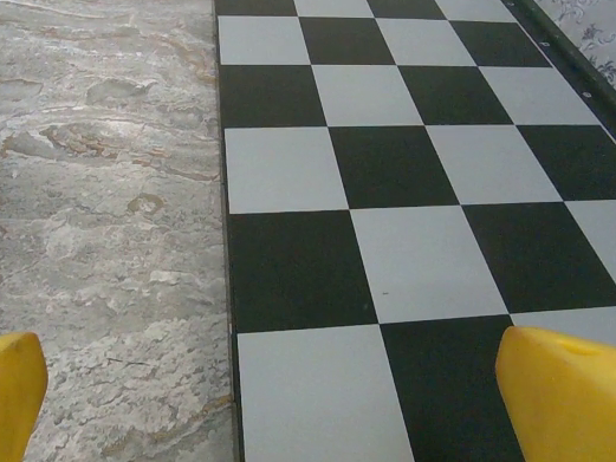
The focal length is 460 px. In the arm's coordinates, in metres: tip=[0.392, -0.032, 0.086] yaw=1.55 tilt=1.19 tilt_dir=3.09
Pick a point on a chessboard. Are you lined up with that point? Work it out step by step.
Chessboard: pixel (433, 190)
Going straight down, the gripper lands at: (264, 399)
Offset right in the image ≈ 0.060 m
Offset up in the image ≈ 0.069 m
Image right, in the arm's axes = (cos(yaw), sin(yaw)) = (cos(1.55), sin(1.55)) = (0.021, 1.000)
Image up, in the arm's axes = (-sin(yaw), cos(yaw)) = (-1.000, 0.021)
Move = offset right * image right + offset up * image up = 0.060 * (0.021, 1.000) + 0.069 * (-1.000, 0.021) = (-0.068, 0.061) m
Goal = tip + move = (0.392, -0.032) + (-0.068, 0.061) = (0.324, 0.029) m
Distance to move = sqrt((-0.068)^2 + 0.061^2) = 0.091 m
Lined up (within 0.02 m)? 0.091 >= 0.02, so no
